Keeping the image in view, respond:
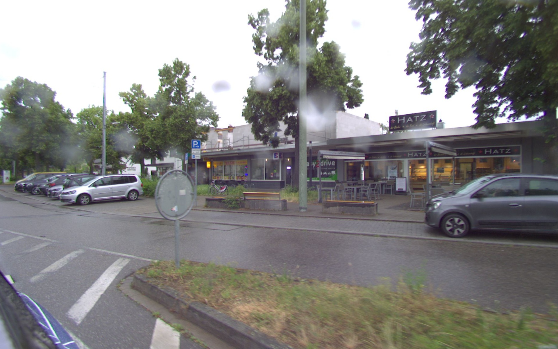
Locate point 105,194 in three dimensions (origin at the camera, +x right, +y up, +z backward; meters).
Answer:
(-9.87, -1.18, -16.93)

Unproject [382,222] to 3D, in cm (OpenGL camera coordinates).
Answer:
(343, -153, -921)

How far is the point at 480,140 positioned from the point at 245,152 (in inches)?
718

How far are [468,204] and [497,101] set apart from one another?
29.9 ft

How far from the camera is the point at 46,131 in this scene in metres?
36.9

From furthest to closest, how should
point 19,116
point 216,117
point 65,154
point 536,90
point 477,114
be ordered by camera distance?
point 65,154
point 19,116
point 216,117
point 477,114
point 536,90

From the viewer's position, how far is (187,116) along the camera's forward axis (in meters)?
24.0

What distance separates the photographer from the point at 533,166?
15.1 metres

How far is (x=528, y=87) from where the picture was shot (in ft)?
34.7

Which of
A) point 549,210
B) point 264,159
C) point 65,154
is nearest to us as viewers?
point 549,210

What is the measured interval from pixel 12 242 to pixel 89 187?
422 inches

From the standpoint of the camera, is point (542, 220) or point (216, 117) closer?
point (542, 220)

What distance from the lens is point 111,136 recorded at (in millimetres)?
28603

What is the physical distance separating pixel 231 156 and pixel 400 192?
16.4 m

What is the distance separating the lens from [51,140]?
3601 centimetres

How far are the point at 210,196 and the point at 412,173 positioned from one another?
1417 centimetres

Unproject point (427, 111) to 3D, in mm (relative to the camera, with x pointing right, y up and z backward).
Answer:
(9206, 3629, -17450)

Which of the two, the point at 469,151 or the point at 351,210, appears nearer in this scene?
the point at 351,210

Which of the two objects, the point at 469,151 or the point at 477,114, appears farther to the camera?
the point at 469,151

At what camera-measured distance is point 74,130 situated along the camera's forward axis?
126 ft

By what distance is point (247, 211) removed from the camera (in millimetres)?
12038

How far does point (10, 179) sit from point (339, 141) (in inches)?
2309

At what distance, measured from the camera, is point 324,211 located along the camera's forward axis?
11.1 metres
